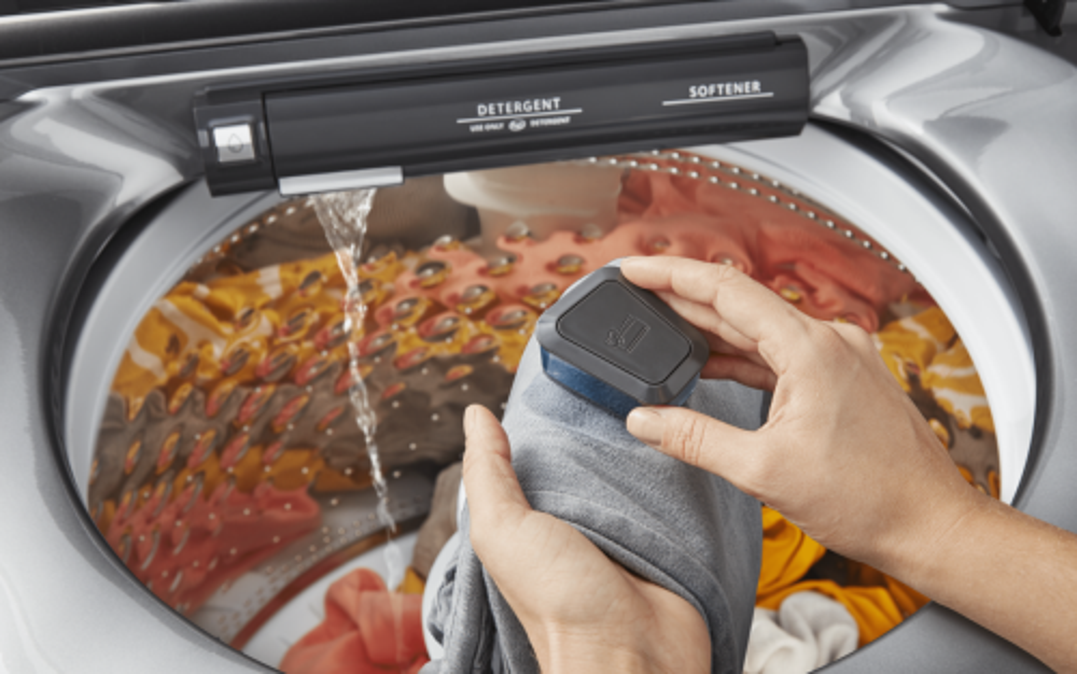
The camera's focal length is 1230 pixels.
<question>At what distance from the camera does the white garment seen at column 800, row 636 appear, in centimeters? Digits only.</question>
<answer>88.4</answer>
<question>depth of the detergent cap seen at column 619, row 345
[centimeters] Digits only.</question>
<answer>64.5</answer>
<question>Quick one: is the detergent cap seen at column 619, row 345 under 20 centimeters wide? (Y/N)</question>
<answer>Y</answer>
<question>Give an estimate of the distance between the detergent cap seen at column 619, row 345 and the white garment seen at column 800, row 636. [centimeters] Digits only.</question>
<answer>35.1</answer>
